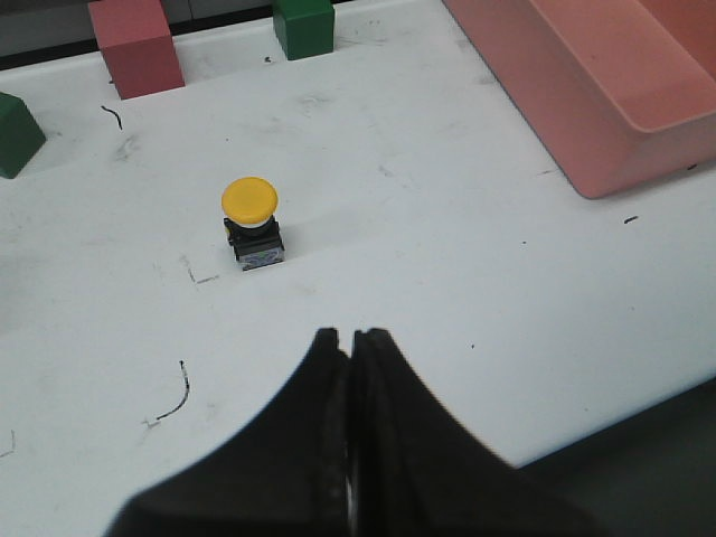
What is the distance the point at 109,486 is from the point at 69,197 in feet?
0.76

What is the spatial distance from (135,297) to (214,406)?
0.10 m

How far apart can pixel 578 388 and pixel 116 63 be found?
0.46 m

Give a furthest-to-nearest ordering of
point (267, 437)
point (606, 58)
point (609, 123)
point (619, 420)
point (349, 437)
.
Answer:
point (606, 58) → point (609, 123) → point (619, 420) → point (349, 437) → point (267, 437)

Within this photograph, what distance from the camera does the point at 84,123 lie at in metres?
0.49

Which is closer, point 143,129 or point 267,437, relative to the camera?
point 267,437

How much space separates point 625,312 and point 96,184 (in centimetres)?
44.1

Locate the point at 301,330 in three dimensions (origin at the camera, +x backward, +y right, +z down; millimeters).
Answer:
(-407, -42, 65)

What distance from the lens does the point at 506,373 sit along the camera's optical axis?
40.0 cm

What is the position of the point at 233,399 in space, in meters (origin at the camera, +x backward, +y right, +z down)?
(-0.377, -0.086, 0.107)

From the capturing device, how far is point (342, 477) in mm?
69

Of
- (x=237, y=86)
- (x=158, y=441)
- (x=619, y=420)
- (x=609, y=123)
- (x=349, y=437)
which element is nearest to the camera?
(x=349, y=437)

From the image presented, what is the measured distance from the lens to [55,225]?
0.44 meters

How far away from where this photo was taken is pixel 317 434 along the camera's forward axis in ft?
0.24

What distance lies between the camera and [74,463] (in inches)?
13.82

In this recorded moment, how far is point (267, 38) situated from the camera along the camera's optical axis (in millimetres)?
563

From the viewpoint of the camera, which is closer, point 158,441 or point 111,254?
point 158,441

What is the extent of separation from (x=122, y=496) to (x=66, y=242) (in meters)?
0.20

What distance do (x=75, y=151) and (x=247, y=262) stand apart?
19.4 centimetres

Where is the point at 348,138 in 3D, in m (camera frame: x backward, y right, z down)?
(-0.506, -0.009, -0.097)

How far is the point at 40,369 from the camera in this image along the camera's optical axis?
0.38 meters

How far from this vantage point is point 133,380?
1.246 ft

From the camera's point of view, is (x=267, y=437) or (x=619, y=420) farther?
(x=619, y=420)
